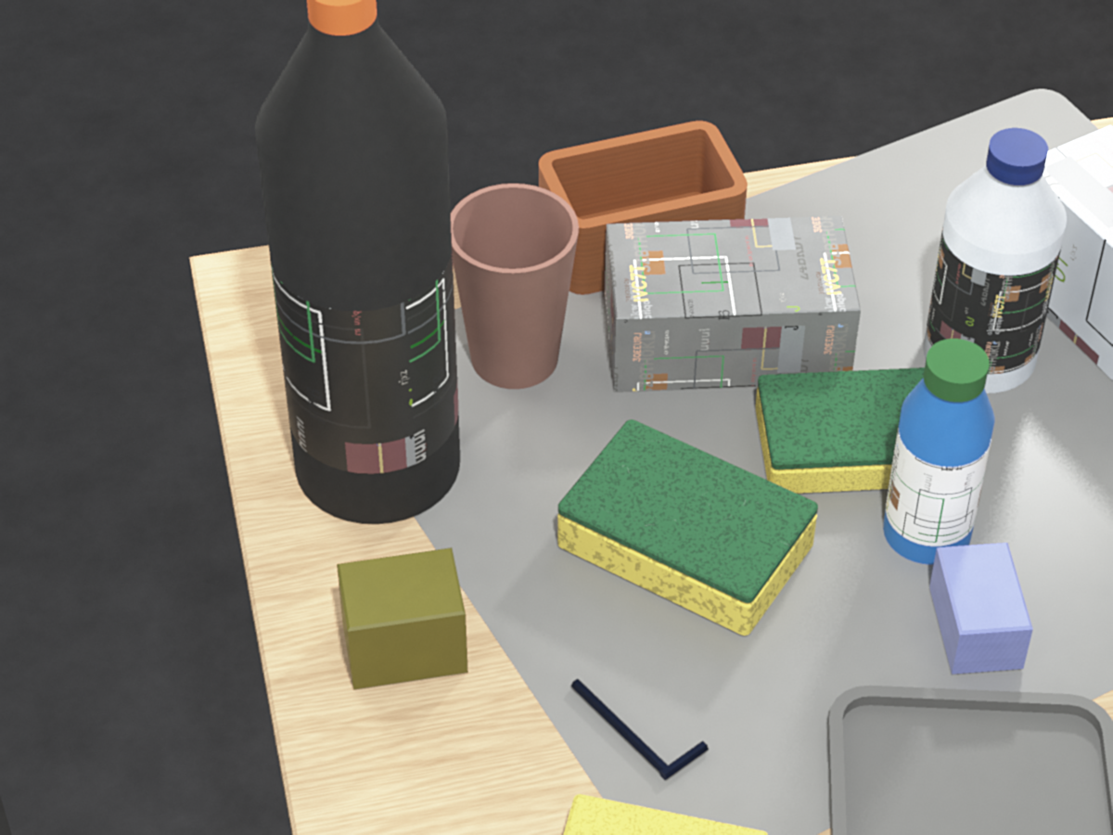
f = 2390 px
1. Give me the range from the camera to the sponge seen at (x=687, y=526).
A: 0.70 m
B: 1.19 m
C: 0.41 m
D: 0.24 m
B: 1.19 m
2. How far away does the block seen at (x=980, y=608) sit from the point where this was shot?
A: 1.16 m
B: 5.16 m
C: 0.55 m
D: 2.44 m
A: 1.16 m
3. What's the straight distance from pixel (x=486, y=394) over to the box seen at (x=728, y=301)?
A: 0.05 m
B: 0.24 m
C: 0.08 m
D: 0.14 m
D: 0.14 m
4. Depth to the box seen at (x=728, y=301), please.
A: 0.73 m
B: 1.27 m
B: 1.27 m
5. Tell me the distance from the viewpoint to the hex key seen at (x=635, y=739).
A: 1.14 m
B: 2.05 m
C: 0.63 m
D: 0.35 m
A: 1.14 m
